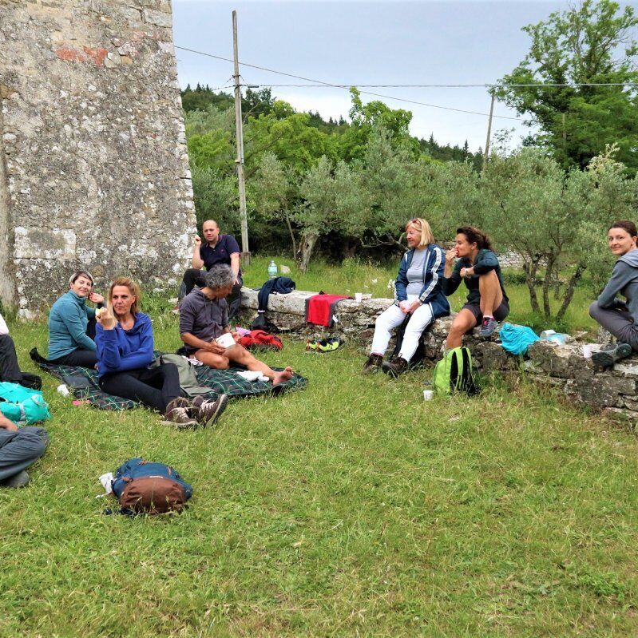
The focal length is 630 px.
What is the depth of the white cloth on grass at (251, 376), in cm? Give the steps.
Edge pixels: (236, 372), (269, 380)
Physical span ≈ 32.5 cm
Apparent span = √((269 - 236)² + (380 - 372)²) = 34 px
Distance = focal length · physical span / apparent span = 630 · 32.5 / 34 = 602.2 cm
